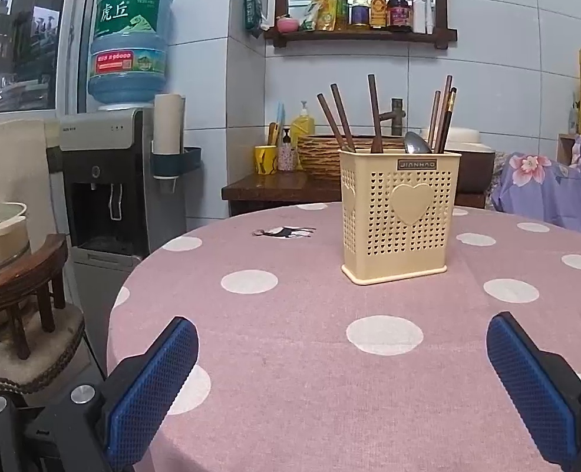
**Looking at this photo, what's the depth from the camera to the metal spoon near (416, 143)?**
around 0.444 meters

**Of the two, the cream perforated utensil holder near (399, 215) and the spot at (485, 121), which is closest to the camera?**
the cream perforated utensil holder near (399, 215)

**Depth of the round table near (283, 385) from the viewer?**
around 0.257 meters

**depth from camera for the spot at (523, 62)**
around 1.145 meters

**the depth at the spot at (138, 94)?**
around 0.957 meters

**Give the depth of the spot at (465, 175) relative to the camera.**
around 0.907 meters

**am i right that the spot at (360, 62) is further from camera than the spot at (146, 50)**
yes

